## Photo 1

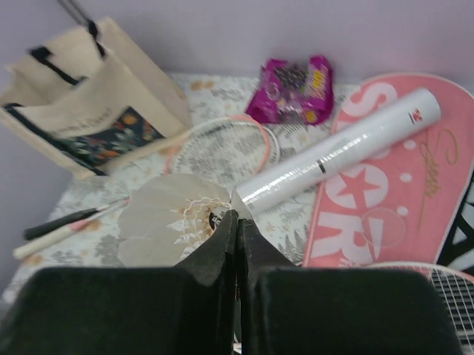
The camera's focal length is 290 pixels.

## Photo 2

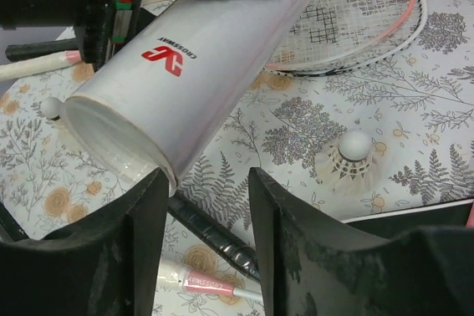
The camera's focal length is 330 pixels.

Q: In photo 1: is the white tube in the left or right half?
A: right
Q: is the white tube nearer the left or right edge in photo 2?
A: left
